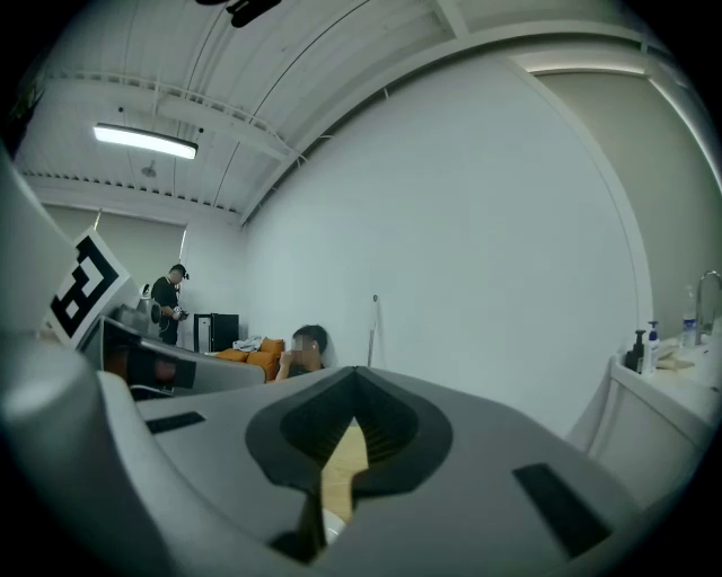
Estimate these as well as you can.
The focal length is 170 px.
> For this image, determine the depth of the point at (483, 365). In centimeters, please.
51.4
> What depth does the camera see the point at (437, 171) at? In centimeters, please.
66.9
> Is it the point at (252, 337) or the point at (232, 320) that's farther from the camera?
point at (232, 320)
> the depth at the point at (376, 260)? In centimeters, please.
85.4
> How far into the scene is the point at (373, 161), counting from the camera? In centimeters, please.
90.9
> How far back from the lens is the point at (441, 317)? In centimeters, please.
63.5
